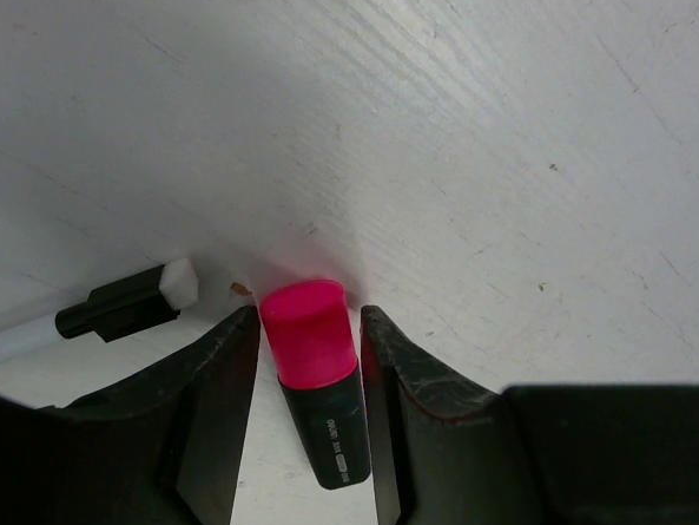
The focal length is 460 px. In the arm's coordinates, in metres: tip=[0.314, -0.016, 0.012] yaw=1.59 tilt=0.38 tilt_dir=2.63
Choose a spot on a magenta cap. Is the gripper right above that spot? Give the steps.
Magenta cap: pixel (304, 316)
Spot straight below the gripper: (307, 314)
Gap right in the image ≈ -0.002 m
Gap up in the image ≈ 0.007 m
Image right, in the arm's axes = (cos(yaw), sin(yaw)) = (cos(1.59), sin(1.59)) = (-0.019, 1.000)
Image up, in the arm's axes = (-sin(yaw), cos(yaw)) = (-1.000, -0.019)
Move = gap right * image right + gap up * image up = -0.002 * (-0.019, 1.000) + 0.007 * (-1.000, -0.019) = (-0.007, -0.002) m
Goal = tip + move = (0.314, -0.016) + (-0.007, -0.002) = (0.307, -0.018) m
Distance to move = sqrt((-0.007)^2 + (-0.002)^2) = 0.007 m
Lined up (within 0.02 m)? 0.007 < 0.02, so yes
